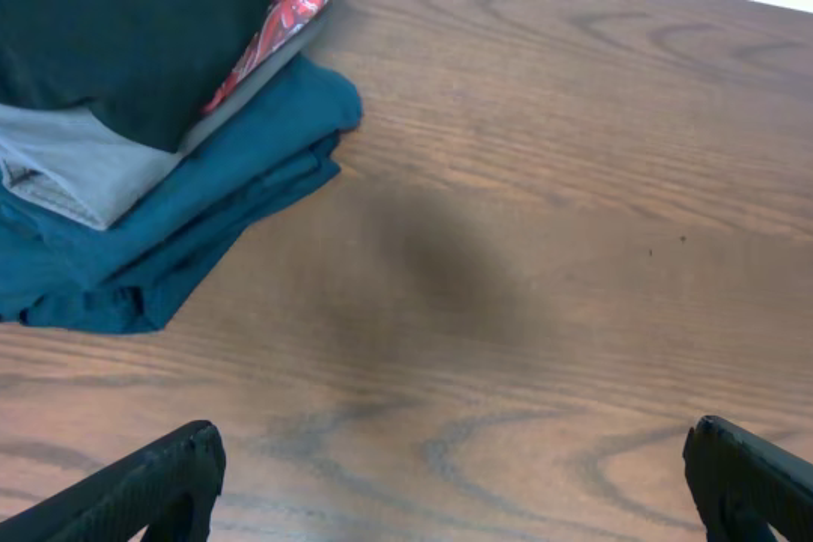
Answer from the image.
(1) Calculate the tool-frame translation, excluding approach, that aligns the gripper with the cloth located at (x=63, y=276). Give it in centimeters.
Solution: 25.4 centimeters left and 6.9 centimeters down
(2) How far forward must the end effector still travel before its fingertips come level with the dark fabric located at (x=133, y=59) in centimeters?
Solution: 20.0 centimeters
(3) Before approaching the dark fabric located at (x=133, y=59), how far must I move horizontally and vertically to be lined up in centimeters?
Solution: 16.6 centimeters left and 6.1 centimeters up
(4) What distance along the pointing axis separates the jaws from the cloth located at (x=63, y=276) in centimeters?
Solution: 20.9 centimeters
